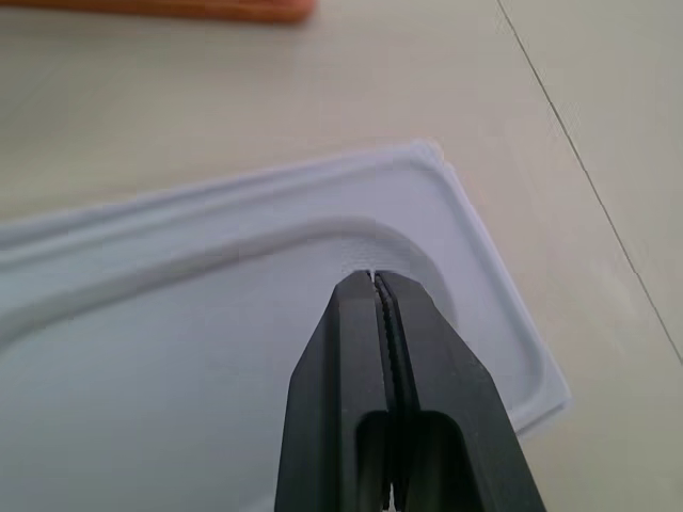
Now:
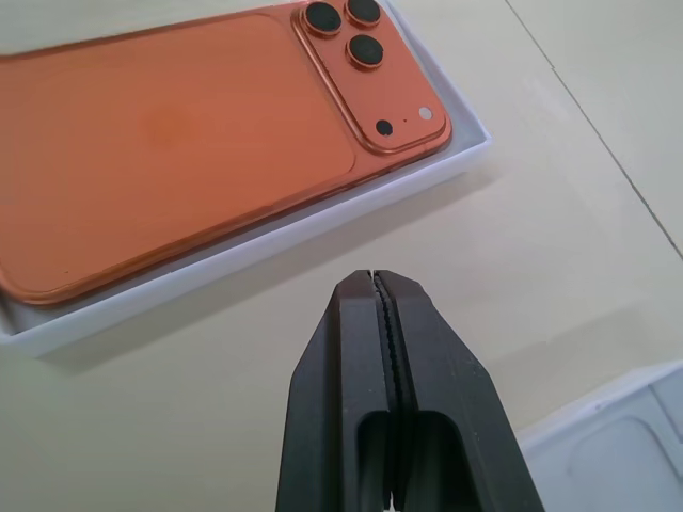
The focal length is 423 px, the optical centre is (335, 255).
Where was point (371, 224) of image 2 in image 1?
hidden
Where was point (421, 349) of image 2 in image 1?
on the gripper
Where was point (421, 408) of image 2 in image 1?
on the gripper
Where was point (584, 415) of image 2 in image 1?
out of view
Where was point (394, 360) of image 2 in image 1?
on the gripper
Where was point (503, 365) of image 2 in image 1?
out of view
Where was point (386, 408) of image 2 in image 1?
on the gripper
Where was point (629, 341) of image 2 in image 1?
out of view
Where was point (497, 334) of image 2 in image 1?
out of view
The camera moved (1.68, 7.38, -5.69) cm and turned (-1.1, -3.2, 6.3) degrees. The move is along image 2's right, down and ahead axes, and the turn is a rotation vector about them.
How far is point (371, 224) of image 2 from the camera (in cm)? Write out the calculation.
Same point in image 1: hidden, so can't triangulate
Estimated depth ≈ 17.1 cm
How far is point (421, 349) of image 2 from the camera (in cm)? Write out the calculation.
Same point in image 1: it moves with the camera, so can't triangulate
Estimated depth ≈ 6.8 cm
